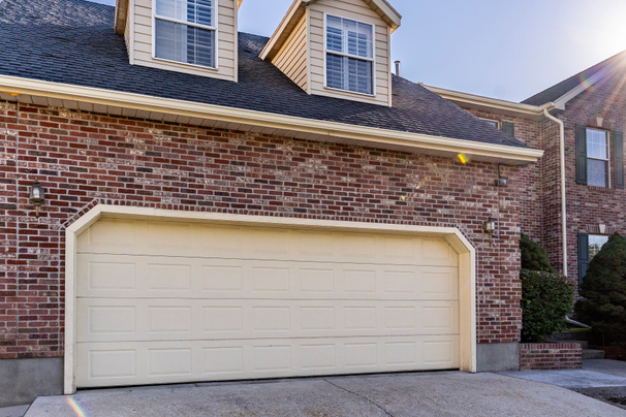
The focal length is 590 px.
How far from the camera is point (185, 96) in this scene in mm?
7662

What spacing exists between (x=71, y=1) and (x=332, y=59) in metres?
4.79

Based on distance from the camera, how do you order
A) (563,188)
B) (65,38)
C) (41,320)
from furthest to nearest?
(563,188)
(65,38)
(41,320)

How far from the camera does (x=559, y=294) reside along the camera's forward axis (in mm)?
9879

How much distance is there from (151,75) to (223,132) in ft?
4.15

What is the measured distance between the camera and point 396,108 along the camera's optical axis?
9.63m

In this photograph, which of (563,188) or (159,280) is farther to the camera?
(563,188)

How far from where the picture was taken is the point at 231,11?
8.92 meters

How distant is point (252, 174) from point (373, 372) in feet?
10.9

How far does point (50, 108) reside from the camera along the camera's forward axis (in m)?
7.18

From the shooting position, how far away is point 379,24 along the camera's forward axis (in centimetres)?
982

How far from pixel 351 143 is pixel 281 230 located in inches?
62.8

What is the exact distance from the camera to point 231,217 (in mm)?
7775

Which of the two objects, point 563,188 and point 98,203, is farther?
point 563,188

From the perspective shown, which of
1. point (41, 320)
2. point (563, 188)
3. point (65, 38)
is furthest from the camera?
point (563, 188)

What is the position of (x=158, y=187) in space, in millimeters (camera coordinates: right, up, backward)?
(-1875, 265, -7516)

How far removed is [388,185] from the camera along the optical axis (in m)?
8.65

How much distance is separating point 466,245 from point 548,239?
6130mm

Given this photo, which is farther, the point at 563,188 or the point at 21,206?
the point at 563,188

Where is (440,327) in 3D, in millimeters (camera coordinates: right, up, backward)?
(1955, -1818, -8931)

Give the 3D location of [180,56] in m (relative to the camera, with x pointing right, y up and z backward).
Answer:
(-1.87, 2.18, -8.65)

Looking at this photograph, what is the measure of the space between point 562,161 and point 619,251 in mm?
2779

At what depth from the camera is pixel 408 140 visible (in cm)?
858
